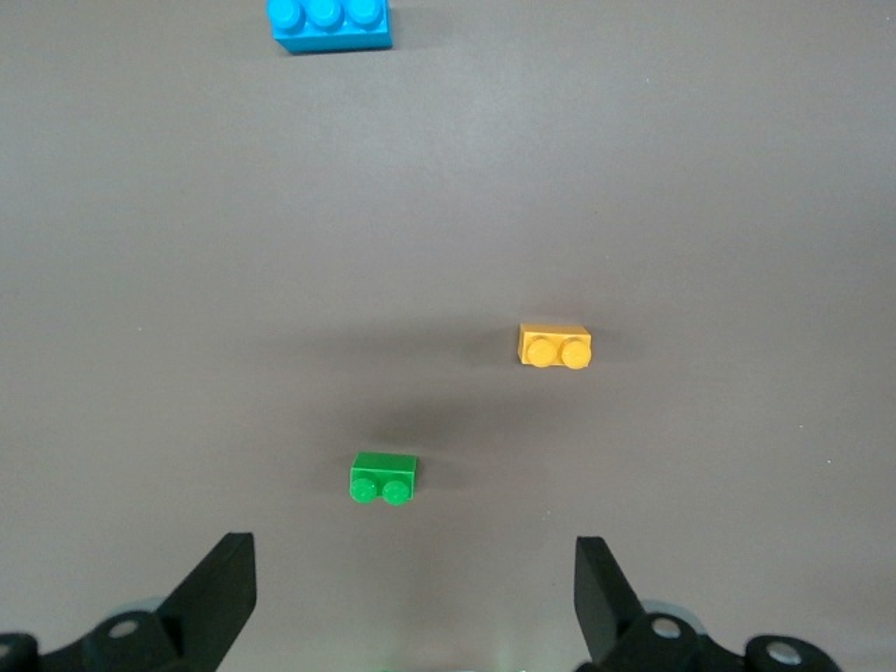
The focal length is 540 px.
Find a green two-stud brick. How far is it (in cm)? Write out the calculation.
Pixel: (381, 475)
Opposite edges: (350, 477), (414, 480)
Apparent size = sqrt((414 - 350)**2 + (480 - 477)**2) = 64 px
Real size ~ 6.3 cm
Distance = focal length * real size / apparent size = 540 * 6.3 / 64 = 53.2 cm
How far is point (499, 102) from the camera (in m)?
0.483
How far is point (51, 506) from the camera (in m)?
0.579
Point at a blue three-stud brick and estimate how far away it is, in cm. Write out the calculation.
Pixel: (305, 24)
Opposite edges: (272, 26), (389, 26)
Apparent size = 389 - 272 = 117 px
Real size ~ 9.3 cm
Distance = focal length * real size / apparent size = 540 * 9.3 / 117 = 42.9 cm
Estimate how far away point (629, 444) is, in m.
0.563
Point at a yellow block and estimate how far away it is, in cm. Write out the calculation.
Pixel: (546, 343)
Opposite edges: (520, 344), (590, 347)
Apparent size = sqrt((590 - 520)**2 + (347 - 344)**2) = 70 px
Real size ~ 6.3 cm
Distance = focal length * real size / apparent size = 540 * 6.3 / 70 = 48.6 cm
